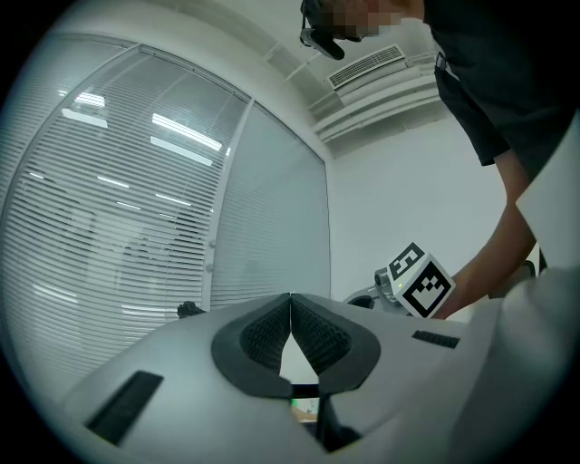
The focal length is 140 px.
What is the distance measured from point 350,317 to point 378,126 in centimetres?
247.8

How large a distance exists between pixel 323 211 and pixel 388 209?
0.68m

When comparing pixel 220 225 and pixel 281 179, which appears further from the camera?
pixel 281 179

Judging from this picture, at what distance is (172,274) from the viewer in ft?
1.46

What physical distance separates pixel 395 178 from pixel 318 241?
1.13 meters

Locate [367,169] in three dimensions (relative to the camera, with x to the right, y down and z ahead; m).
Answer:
(0.958, -0.777, 1.484)

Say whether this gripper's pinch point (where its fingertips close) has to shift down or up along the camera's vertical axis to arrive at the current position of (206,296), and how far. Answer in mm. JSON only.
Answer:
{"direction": "down", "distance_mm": 233}

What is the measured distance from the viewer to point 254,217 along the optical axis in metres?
0.79

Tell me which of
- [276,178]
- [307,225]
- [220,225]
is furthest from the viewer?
[307,225]

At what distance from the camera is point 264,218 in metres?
0.85

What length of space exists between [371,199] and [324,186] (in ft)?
1.84

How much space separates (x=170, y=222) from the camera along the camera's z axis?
0.47 metres

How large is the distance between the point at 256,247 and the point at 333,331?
0.74 m

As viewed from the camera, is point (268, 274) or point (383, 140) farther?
point (383, 140)

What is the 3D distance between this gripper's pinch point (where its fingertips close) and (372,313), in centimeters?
5.8

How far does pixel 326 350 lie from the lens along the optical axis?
0.07 meters

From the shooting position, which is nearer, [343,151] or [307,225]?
[307,225]

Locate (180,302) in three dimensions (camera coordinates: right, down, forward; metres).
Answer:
(-0.458, 0.297, 0.442)

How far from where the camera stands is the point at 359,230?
1380 millimetres

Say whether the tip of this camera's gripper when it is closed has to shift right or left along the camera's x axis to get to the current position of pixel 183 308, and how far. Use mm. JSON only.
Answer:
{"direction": "left", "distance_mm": 331}

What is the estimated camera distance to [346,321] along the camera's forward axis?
0.07 m

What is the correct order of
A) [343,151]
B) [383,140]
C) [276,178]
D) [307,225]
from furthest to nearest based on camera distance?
[343,151] → [383,140] → [307,225] → [276,178]

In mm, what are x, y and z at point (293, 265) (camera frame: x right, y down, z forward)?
(19, 250, 961)

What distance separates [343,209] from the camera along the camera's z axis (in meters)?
1.57

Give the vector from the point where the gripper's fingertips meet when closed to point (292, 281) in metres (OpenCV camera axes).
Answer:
(0.005, 0.302, 0.822)

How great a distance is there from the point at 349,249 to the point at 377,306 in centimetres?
132.9

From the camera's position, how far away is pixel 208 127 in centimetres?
63.5
